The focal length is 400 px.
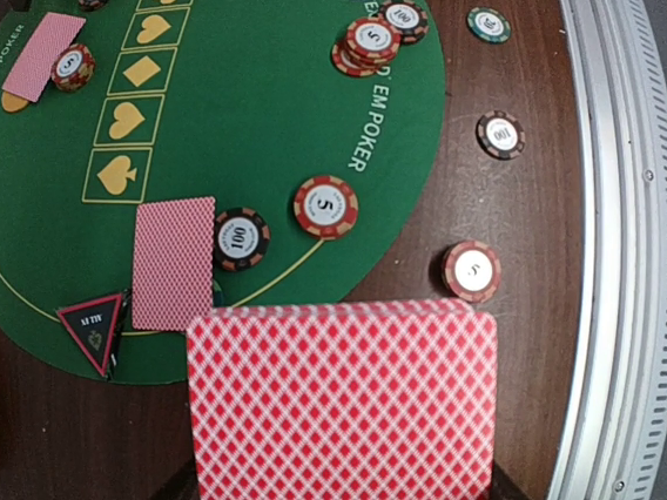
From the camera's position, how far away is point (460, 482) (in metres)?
0.070

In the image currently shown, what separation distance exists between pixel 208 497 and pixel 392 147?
0.245 m

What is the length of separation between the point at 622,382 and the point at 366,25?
1.143 feet

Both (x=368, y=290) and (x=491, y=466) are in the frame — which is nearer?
(x=491, y=466)

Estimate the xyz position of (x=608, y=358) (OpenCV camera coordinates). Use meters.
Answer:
(0.221, 0.084, 0.255)

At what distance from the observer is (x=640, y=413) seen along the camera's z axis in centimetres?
24.7

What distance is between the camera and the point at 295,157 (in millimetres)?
267

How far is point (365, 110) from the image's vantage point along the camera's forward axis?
0.897 ft

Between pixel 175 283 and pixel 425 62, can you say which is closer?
pixel 175 283

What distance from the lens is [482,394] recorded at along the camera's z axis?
0.072 meters

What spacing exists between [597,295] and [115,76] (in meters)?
0.427

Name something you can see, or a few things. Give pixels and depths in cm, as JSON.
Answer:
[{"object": "held card", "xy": [343, 419], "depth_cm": 7.2}, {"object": "triangle marker", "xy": [93, 329], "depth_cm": 23.8}, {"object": "side card", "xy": [173, 262], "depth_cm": 24.9}]

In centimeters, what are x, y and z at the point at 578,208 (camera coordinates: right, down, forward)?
(19.3, -3.5, 27.1)

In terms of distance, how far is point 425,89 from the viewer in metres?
0.277

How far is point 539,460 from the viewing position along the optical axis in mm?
245

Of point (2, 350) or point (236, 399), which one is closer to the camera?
point (236, 399)

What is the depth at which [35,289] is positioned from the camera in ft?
0.823

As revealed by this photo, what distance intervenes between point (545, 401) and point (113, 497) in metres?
0.342
